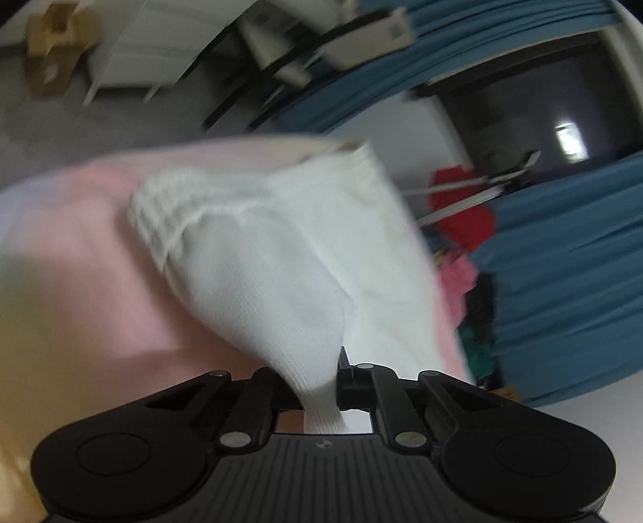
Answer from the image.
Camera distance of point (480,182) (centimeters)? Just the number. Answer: 111.0
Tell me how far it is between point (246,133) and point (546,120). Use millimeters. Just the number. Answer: 1823
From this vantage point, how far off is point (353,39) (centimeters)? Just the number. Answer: 88.6
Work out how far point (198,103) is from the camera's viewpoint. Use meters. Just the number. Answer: 1.191
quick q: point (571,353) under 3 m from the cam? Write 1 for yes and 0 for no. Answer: 1
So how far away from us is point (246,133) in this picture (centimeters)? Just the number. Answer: 143.9
